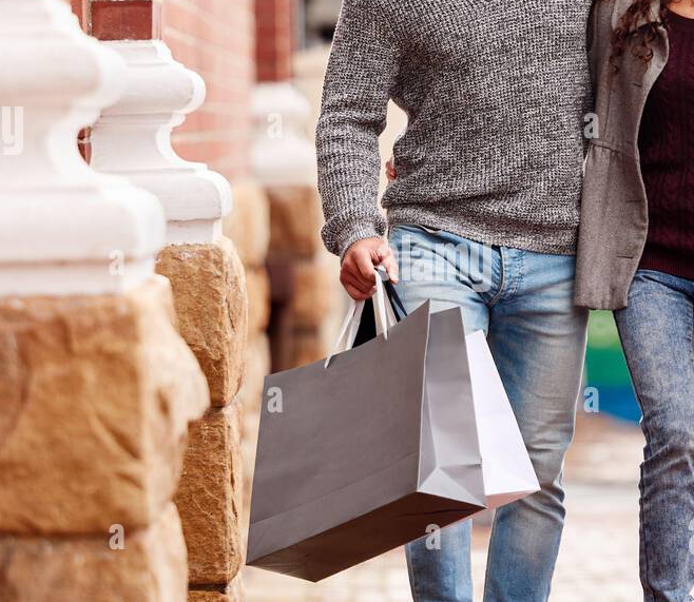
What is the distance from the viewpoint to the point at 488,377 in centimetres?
759

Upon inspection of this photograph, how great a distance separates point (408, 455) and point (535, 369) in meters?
1.66

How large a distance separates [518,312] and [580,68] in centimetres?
59

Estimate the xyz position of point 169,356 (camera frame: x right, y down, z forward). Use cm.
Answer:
(-28, 9, 597)

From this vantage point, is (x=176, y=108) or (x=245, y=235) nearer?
(x=176, y=108)

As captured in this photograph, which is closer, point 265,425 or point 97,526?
point 97,526

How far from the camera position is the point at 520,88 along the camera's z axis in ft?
28.0

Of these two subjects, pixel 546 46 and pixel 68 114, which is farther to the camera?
pixel 546 46

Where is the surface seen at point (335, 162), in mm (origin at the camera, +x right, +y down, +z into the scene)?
(-25, -310, 8535)

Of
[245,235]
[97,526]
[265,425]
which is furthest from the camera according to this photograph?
[245,235]

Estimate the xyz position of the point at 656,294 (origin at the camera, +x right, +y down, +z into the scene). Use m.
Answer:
(0.69, -0.01, 8.46)

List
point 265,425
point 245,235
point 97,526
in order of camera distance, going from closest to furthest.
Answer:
point 97,526
point 265,425
point 245,235

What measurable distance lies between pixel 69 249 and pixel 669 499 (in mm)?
3004

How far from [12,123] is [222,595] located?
285cm

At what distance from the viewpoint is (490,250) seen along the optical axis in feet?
27.8

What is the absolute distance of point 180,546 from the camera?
6261mm

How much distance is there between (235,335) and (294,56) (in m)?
18.6

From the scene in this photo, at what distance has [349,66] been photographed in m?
8.63

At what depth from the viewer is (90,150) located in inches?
337

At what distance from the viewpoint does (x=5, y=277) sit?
5.83m

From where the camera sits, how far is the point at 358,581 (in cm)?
1611

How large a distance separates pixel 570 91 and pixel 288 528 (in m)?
1.81

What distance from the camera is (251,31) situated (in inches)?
734
